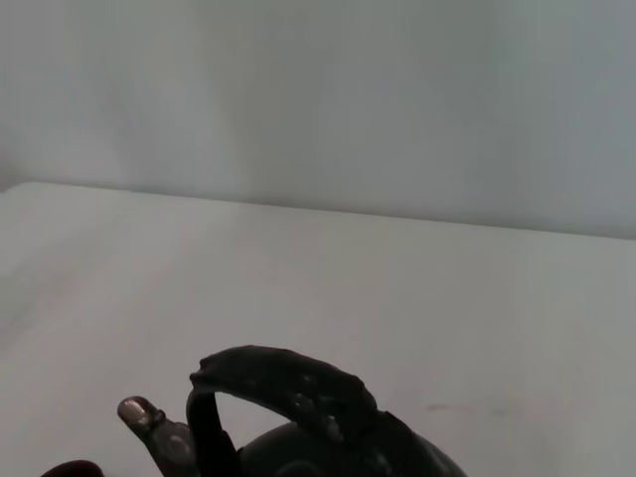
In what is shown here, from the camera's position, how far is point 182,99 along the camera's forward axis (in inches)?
23.42

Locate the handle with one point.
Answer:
[282, 383]

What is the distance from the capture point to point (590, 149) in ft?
1.39

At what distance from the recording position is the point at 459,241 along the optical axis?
479 millimetres

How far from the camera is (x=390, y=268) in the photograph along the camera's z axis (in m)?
0.47

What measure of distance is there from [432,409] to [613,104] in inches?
9.10

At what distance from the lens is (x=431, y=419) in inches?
13.61

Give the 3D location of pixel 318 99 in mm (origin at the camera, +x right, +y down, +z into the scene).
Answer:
(-5, -119, 513)

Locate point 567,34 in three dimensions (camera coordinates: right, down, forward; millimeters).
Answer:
(154, -130, 385)

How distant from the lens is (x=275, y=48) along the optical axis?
1.646 feet

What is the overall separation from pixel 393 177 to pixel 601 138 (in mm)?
170

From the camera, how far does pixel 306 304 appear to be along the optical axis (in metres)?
0.46

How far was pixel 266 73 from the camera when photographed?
1.714 ft

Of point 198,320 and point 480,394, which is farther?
point 198,320

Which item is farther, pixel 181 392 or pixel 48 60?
pixel 48 60

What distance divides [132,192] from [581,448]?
58.2 centimetres

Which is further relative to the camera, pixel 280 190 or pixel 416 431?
pixel 280 190

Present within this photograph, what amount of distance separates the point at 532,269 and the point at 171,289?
29.6 cm
